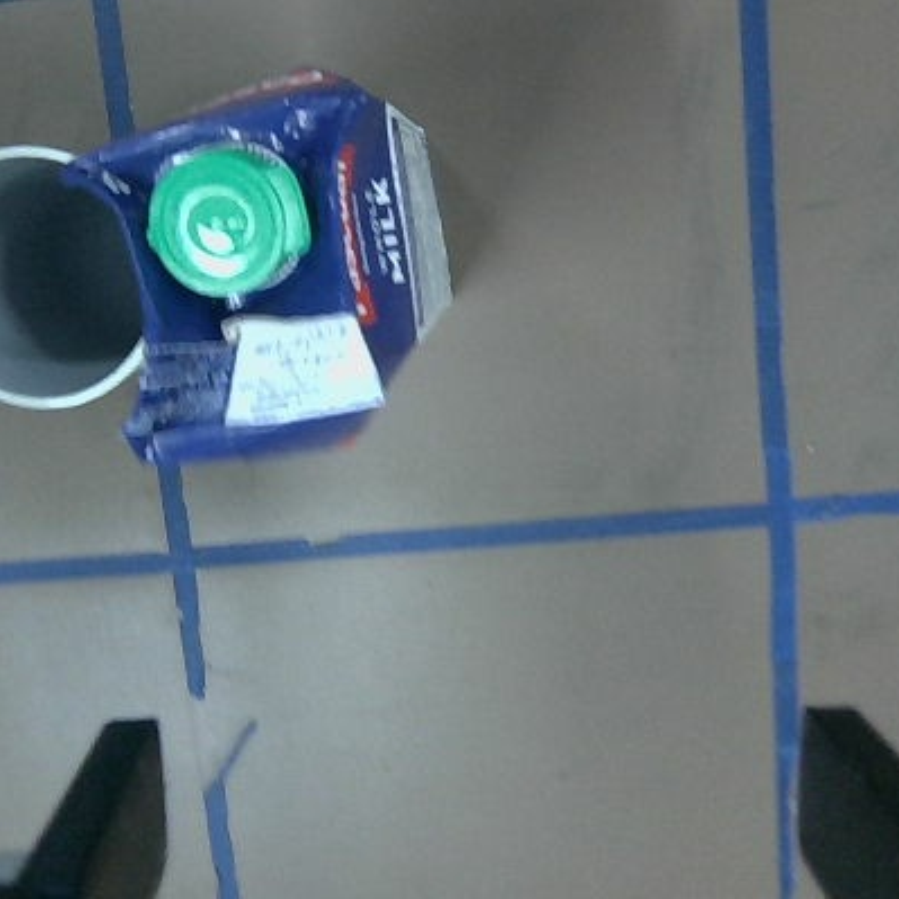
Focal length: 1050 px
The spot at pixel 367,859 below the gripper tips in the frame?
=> yes
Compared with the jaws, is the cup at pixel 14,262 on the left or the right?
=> left
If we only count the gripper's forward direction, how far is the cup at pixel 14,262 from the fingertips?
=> roughly 23.4 cm
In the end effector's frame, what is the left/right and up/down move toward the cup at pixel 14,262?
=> left: 15.3 cm, up: 6.7 cm
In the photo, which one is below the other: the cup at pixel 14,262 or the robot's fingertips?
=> the robot's fingertips
